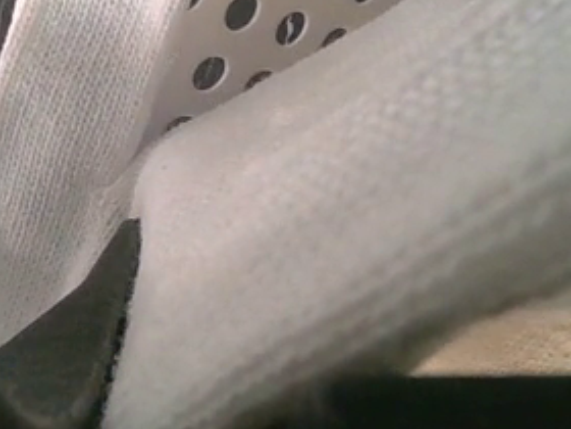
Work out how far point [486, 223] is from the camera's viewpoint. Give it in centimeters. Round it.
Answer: 6 centimeters.
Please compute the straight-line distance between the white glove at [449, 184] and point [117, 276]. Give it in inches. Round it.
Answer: 2 inches.
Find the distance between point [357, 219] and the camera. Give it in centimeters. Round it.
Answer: 7 centimeters.
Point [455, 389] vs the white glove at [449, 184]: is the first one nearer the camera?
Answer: Yes.
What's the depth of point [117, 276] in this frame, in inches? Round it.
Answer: 4 inches.
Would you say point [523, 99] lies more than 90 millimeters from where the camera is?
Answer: No.
